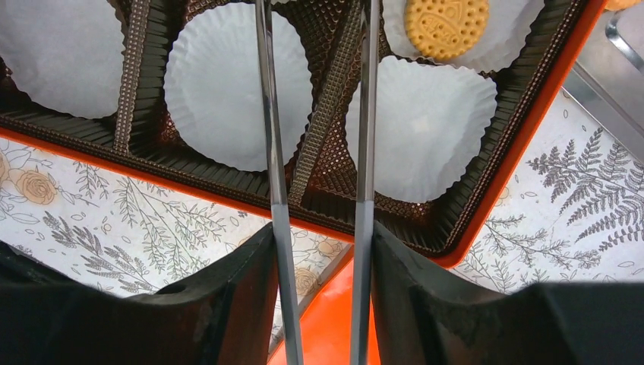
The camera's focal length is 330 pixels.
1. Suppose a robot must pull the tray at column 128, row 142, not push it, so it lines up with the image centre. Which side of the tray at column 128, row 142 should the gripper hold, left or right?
right
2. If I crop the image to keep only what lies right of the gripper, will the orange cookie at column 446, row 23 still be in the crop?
yes
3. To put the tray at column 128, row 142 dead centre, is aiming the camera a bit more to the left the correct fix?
yes
